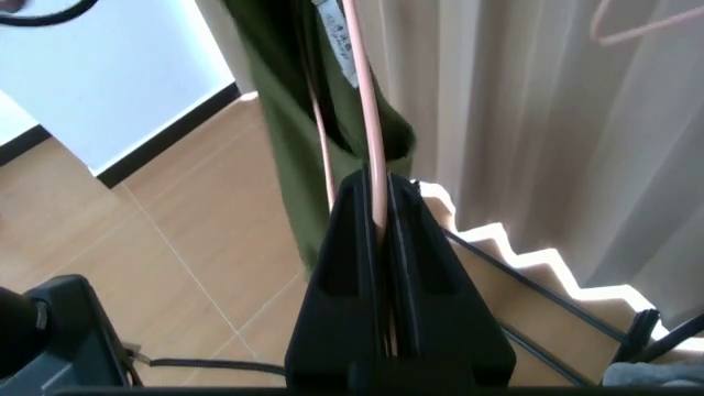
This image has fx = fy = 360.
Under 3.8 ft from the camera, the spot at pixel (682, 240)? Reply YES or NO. YES
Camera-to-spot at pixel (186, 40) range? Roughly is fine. I'd estimate 5 ft.
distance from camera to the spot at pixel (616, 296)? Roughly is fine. Looks like 3 ft.
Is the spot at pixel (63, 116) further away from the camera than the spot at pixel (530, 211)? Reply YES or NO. YES
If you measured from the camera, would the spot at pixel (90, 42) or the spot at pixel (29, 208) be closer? The spot at pixel (90, 42) is nearer.
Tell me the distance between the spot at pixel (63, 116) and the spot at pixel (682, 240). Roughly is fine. That's roughly 7 ft.
